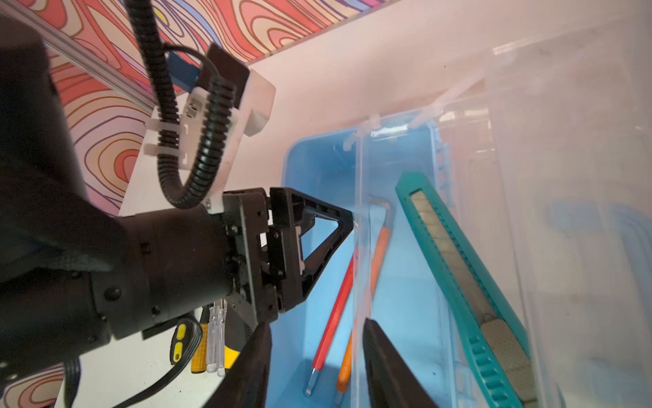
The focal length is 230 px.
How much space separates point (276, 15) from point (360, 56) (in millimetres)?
202

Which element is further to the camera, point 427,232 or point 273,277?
point 427,232

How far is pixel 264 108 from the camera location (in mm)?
150

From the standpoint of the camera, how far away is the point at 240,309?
0.130 metres

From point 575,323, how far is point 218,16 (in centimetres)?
64.1

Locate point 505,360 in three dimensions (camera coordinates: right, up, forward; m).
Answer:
(0.104, -0.079, 0.122)

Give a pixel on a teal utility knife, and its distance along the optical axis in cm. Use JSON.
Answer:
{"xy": [459, 254], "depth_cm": 14.8}

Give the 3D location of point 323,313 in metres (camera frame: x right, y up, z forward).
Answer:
(0.012, -0.118, 0.261)

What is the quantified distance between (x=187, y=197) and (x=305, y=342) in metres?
0.220

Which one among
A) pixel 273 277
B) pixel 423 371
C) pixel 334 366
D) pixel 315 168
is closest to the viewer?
pixel 273 277

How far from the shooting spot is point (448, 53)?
287 millimetres

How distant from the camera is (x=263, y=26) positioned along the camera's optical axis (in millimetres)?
453

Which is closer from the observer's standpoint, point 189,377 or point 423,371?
point 423,371

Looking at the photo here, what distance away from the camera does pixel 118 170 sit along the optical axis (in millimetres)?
631

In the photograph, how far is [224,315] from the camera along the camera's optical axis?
1.052 feet

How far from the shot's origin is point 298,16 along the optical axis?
16.87 inches

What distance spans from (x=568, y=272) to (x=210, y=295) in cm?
26.8

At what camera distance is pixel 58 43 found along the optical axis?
1.728ft
